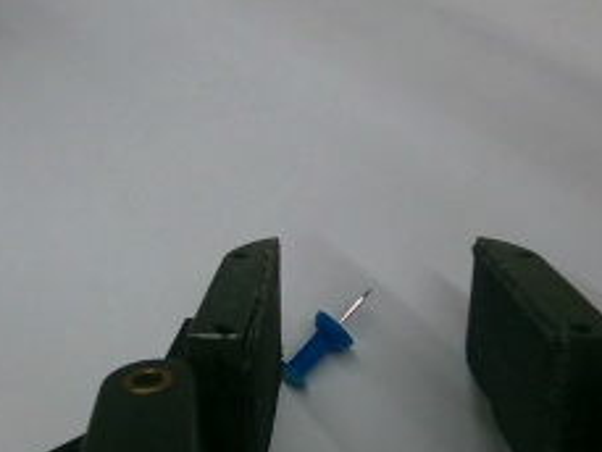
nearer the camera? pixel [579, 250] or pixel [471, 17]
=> Pretty sure it's pixel [579, 250].
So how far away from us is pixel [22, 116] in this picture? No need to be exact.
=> 6 inches from the camera.
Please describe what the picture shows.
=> The picture shows a blue push pin lying on a plain, pale surface between the two dark jaws of a gripper.
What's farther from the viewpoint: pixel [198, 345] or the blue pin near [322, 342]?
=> The blue pin near [322, 342].
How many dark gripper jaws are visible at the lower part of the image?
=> There are two gripper jaws visible.
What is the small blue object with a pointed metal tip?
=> A push pin
